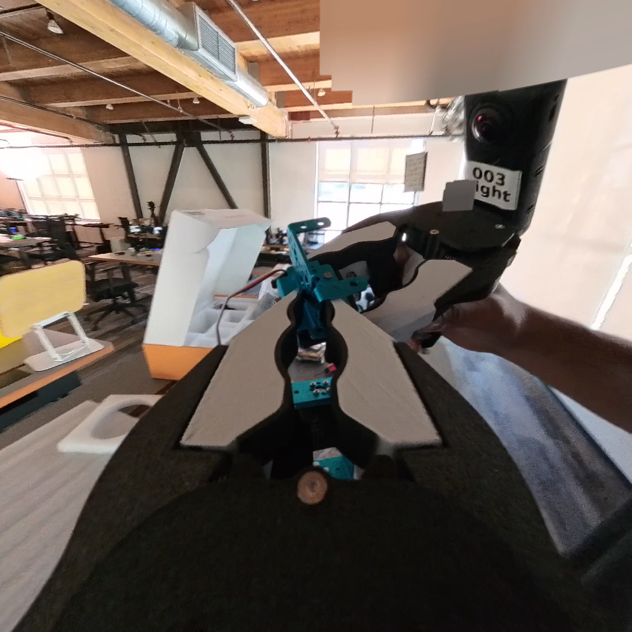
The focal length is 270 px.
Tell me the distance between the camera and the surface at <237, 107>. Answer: 13.2 feet
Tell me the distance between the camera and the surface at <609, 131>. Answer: 6.8 feet
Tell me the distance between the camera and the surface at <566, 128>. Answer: 8.5 feet
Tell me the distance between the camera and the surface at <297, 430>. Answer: 0.5 feet
